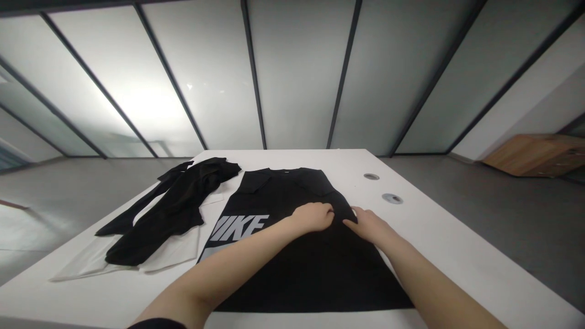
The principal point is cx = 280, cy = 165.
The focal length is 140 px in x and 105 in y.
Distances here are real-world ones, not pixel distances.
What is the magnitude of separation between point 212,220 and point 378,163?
922mm

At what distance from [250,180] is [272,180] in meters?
0.111

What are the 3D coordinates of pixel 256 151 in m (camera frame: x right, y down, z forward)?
(-0.182, -0.140, 1.081)

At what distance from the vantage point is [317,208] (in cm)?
39.6

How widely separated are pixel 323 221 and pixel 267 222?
0.674ft

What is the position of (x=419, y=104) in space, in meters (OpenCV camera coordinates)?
(1.825, -1.048, 1.854)

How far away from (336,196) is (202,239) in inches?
19.73

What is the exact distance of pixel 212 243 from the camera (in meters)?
0.417

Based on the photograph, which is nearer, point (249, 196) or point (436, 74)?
point (249, 196)

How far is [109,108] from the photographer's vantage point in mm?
2022

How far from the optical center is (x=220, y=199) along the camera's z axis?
59.1 centimetres

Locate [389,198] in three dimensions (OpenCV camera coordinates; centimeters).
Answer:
(43.8, 17.5, 56.6)

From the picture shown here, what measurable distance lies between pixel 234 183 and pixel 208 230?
0.286 meters

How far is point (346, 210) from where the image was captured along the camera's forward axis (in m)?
0.495

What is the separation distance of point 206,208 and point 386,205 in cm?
68.2

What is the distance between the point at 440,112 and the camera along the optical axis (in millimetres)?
1947

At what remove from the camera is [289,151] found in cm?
104.4

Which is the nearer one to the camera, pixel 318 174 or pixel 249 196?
pixel 249 196

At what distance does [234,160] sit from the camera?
2.997ft

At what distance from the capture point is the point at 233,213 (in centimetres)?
52.0

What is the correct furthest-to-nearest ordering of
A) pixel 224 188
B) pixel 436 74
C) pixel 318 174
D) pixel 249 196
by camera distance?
pixel 436 74, pixel 318 174, pixel 224 188, pixel 249 196

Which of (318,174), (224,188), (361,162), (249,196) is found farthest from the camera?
(361,162)
